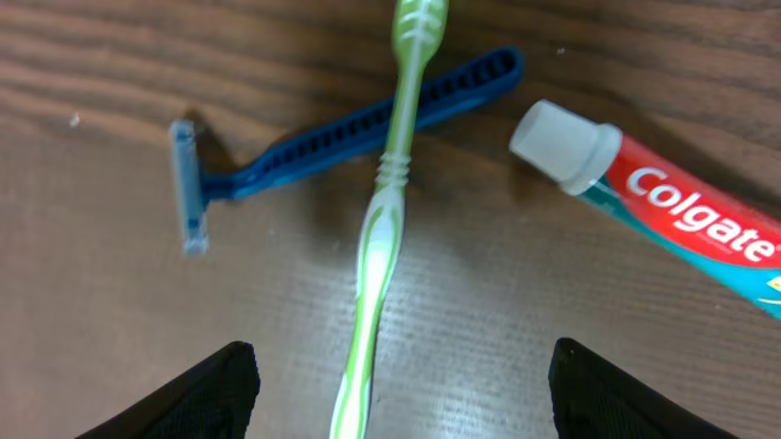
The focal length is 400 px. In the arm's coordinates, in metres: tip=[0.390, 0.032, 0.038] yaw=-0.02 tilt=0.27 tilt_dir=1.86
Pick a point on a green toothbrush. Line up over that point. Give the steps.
Green toothbrush: at (419, 46)
Where the gripper would land: (402, 288)
Offset right in the image ≈ 0.003 m
Offset up in the image ≈ 0.079 m
Image right, in the arm's axes = (cos(yaw), sin(yaw)) = (cos(-0.02), sin(-0.02)) = (1.000, -0.020)
Image up, in the arm's axes = (-sin(yaw), cos(yaw)) = (0.020, 1.000)
Move = offset right × image right + offset up × image up = 0.003 × (1.000, -0.020) + 0.079 × (0.020, 1.000) = (0.005, 0.079) m
Goal = tip + move = (0.390, 0.032) + (0.005, 0.079) = (0.395, 0.111) m
Distance to move = √(0.005² + 0.079²) = 0.079 m
Lined up to begin with (within 0.02 m)? 0.079 ≥ 0.02, so no
